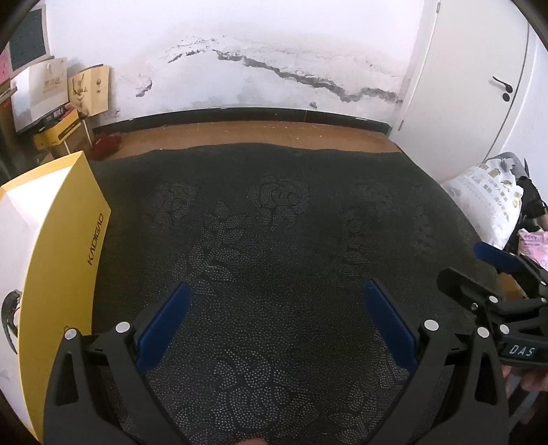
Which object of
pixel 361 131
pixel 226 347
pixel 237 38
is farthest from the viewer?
pixel 361 131

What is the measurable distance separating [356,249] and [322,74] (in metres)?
1.47

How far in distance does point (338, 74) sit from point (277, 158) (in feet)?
4.47

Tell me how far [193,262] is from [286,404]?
0.579 ft

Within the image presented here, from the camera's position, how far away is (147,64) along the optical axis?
0.92m

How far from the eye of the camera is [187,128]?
1.29 meters

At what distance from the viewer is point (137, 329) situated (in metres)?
0.06

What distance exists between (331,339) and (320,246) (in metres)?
0.11

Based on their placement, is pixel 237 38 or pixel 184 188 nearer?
pixel 184 188

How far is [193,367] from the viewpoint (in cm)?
15.3

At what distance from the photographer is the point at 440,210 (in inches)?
13.59

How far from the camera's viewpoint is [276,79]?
1.22 m

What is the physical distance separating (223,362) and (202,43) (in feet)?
4.94

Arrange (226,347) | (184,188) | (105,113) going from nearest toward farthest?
(226,347), (184,188), (105,113)

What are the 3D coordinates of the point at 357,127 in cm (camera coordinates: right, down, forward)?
(70.8, -80.1, 159.1)

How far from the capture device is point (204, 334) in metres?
0.18

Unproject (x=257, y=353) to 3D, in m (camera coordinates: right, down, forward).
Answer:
(-0.015, 0.121, 0.172)

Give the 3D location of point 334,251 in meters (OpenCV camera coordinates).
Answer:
(0.075, 0.036, 0.256)

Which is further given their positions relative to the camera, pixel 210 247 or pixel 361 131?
pixel 361 131

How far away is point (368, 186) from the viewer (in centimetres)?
35.1

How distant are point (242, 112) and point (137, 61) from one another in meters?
0.86

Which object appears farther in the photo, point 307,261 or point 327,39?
point 327,39

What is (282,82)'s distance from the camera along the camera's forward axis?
4.099 feet
